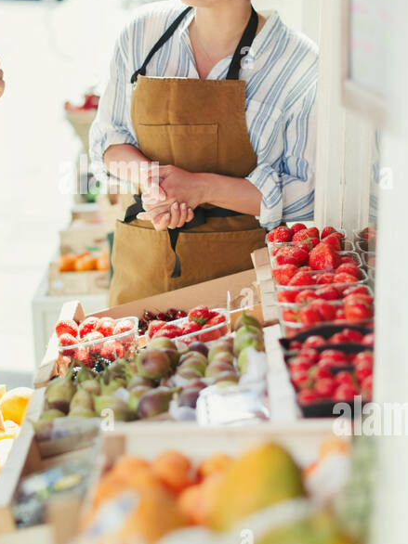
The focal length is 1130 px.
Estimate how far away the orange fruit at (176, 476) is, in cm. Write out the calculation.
Opposite edges: (160, 453), (188, 488)
Actual size: about 6.5 cm
Apparent size = sqrt((188 - 160)^2 + (488 - 453)^2) = 45 px
Depth = focal length * actual size / apparent size = 1130 * 6.5 / 45 = 163.2 cm
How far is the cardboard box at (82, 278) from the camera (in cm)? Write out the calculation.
Opposite edges: (48, 278), (109, 280)
Actual size: about 28.4 cm
Apparent size = sqrt((109 - 48)^2 + (280 - 278)^2) = 61 px
Depth = focal length * actual size / apparent size = 1130 * 28.4 / 61 = 526.1 cm
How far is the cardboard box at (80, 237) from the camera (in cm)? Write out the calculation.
Opposite edges: (59, 237), (107, 237)
Actual size: about 24.5 cm
Apparent size = 107 - 59 = 48 px
Depth = focal length * actual size / apparent size = 1130 * 24.5 / 48 = 576.8 cm
